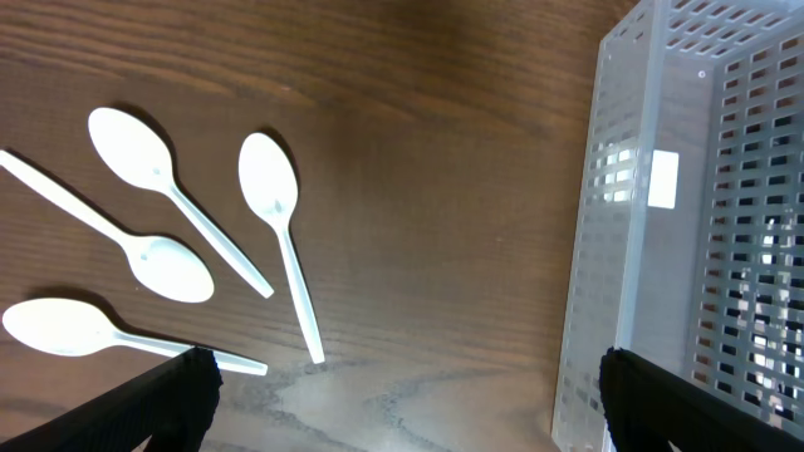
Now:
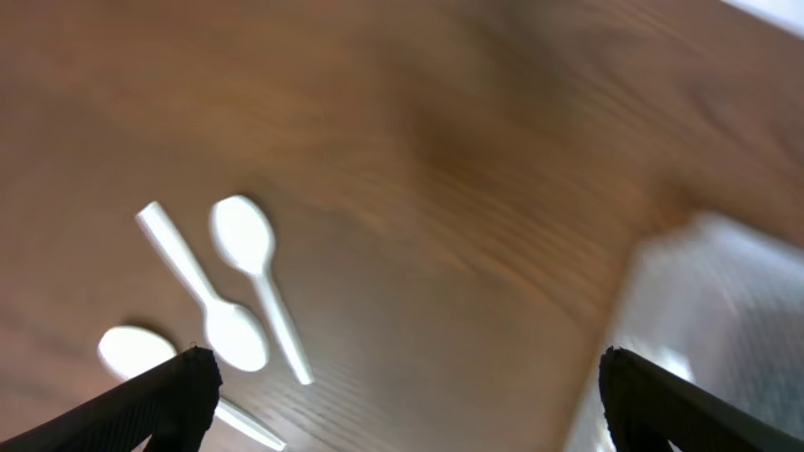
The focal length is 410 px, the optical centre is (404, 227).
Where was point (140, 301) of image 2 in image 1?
[38, 266]
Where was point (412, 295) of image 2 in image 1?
[357, 164]
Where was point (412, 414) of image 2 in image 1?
[396, 292]
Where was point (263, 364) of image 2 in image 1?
[212, 291]
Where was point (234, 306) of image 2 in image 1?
[151, 240]
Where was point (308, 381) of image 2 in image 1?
[269, 292]
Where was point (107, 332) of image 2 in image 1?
[8, 310]
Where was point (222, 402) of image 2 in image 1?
[180, 345]
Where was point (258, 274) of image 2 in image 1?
[169, 192]
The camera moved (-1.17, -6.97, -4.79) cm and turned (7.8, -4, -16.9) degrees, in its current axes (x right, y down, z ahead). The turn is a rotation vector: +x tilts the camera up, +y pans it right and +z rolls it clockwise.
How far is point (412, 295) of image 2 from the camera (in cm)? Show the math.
In image 1: (357, 164)
Lens distortion: small
With the camera's turn undone = (357, 164) rotated by (-7.8, 4, 16.9) degrees = (398, 213)
Shift in y = 213 − 295 = -82 px
Pixels from centre = 213 − 227 = -14 px
Depth = (focal length × move down − pixels from centre × move ahead) ÷ shift = (410 × (-6.97) − (-14) × (-4.79)) ÷ (-82) = (-2857.7 − 67.06) ÷ (-82) = -2924.76 ÷ (-82) = 35.7 cm
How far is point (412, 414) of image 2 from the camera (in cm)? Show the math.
In image 1: (396, 292)
Lens distortion: small
With the camera's turn undone = (396, 292) rotated by (-7.8, 4, 16.9) degrees = (397, 349)
Shift in y = 349 − 414 = -65 px
Pixels from centre = 349 − 227 = 122 px
Depth = (focal length × move down − pixels from centre × move ahead) ÷ shift = (410 × (-6.97) − 122 × (-4.79)) ÷ (-65) = (-2857.7 − (-584.38)) ÷ (-65) = -2273.32 ÷ (-65) = 35.0 cm
